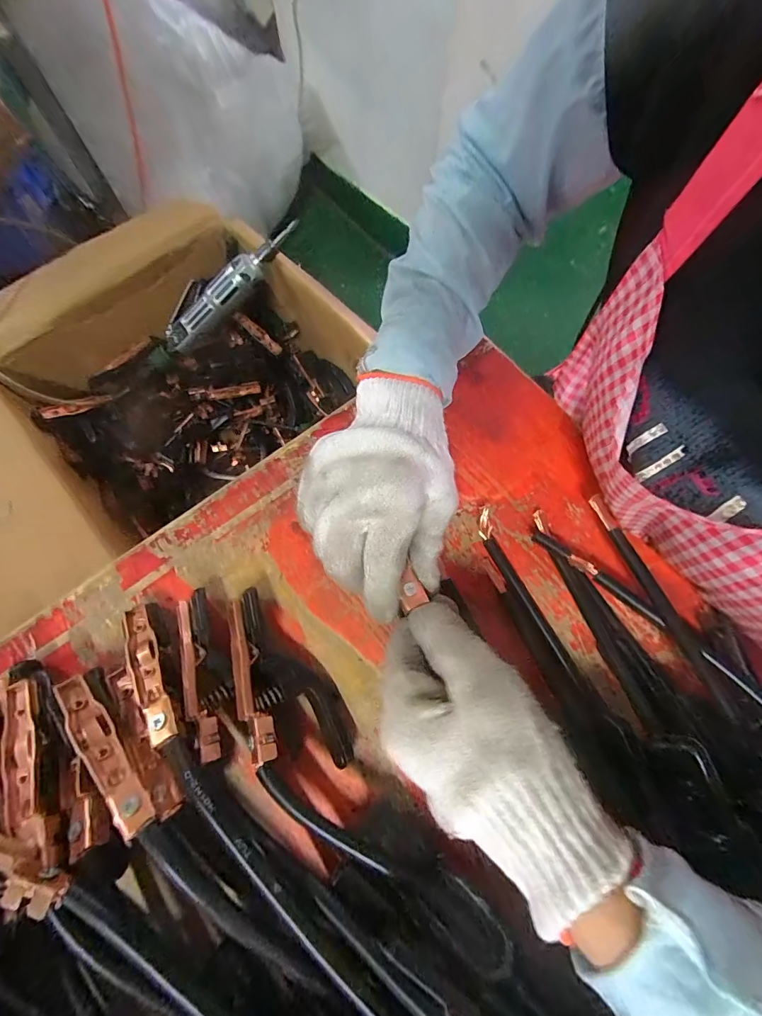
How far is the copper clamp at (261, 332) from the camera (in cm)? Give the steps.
Edge pixels: (236, 315), (281, 353)
True size parallel to the image plane ≈ 8.6 cm
Size in the image = sqrt((281 - 236)^2 + (353 - 315)^2) = 59 px
Focal length ≈ 400 px
Depth = focal length * true size / size in the image = 400 * 8.6 / 59 = 58.3 cm
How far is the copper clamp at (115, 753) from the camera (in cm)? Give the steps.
Edge pixels: (76, 674), (154, 821)
True size parallel to the image plane ≈ 8.8 cm
Size in the image = sqrt((154 - 76)^2 + (821 - 674)^2) = 166 px
Depth = focal length * true size / size in the image = 400 * 8.8 / 166 = 21.2 cm
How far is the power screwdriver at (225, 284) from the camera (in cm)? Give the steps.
Edge pixels: (297, 221), (155, 364)
True size parallel to the image plane ≈ 25.5 cm
Size in the image = sqrt((297 - 155)^2 + (364 - 221)^2) = 202 px
Depth = focal length * true size / size in the image = 400 * 25.5 / 202 = 50.5 cm
